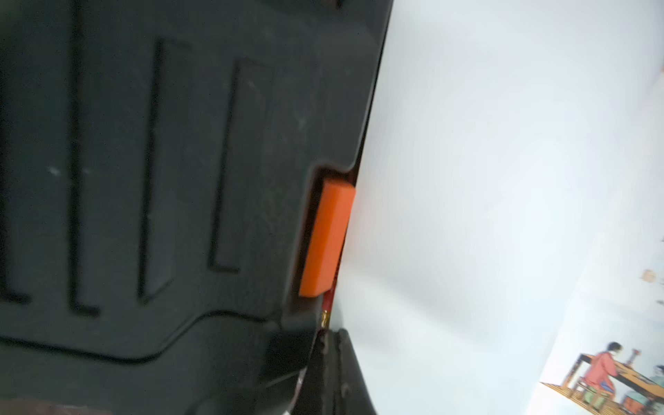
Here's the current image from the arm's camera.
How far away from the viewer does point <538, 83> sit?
About 8.5 cm from the camera.
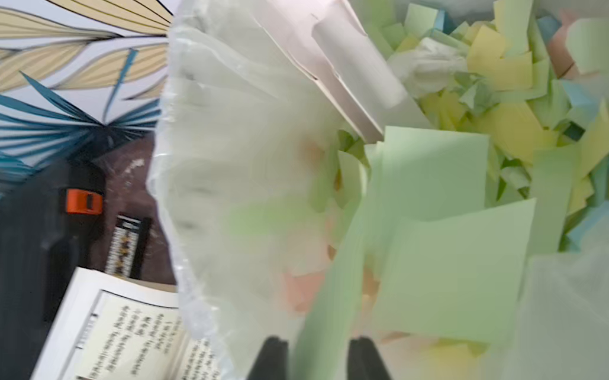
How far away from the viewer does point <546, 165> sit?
About 20.8 cm from the camera.
